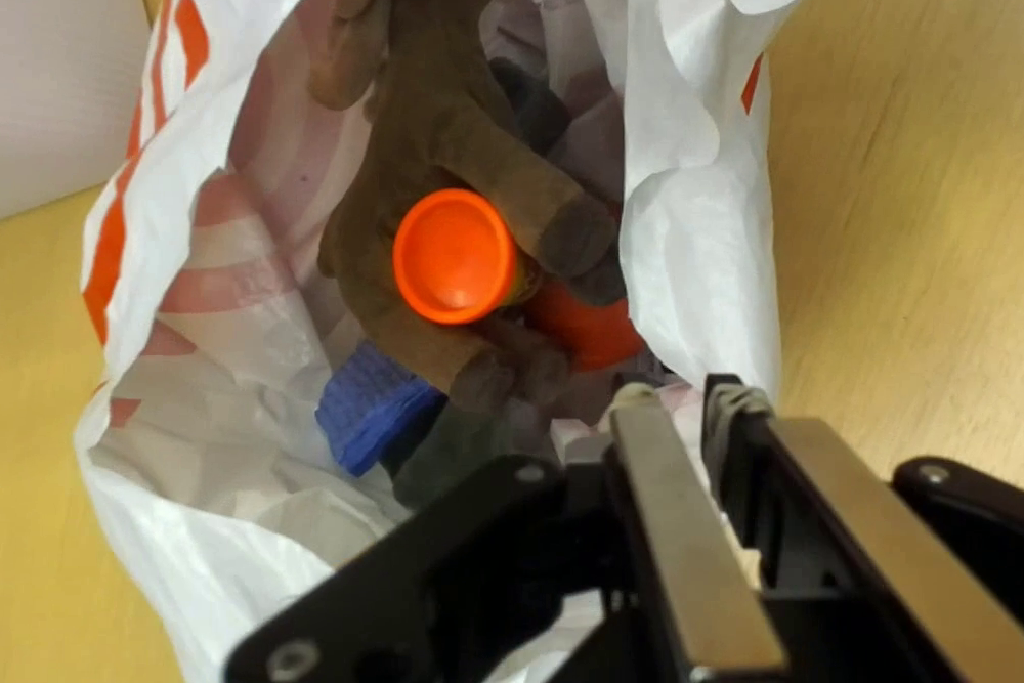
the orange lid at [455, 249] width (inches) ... 1.8
